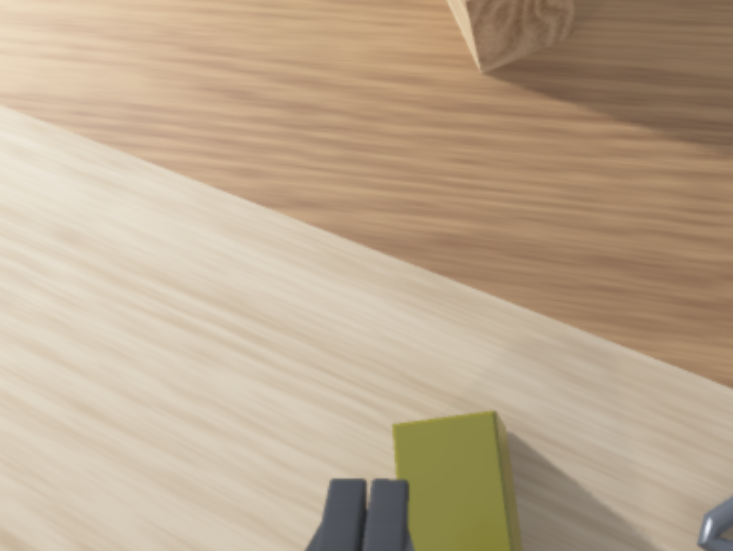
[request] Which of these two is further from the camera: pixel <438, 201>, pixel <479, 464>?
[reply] It's pixel <438, 201>.
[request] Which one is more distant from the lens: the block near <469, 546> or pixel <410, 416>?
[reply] Pixel <410, 416> is further away.
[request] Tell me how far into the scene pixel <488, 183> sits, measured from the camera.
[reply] Somewhere near 26.3 centimetres.
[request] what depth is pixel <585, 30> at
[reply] The camera is 27.4 centimetres from pixel <585, 30>.
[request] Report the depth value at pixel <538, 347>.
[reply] Pixel <538, 347> sits about 24.0 centimetres away.
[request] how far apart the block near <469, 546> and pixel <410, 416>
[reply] Close to 5.4 centimetres.
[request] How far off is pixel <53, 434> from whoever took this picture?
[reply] Pixel <53, 434> sits about 27.4 centimetres away.
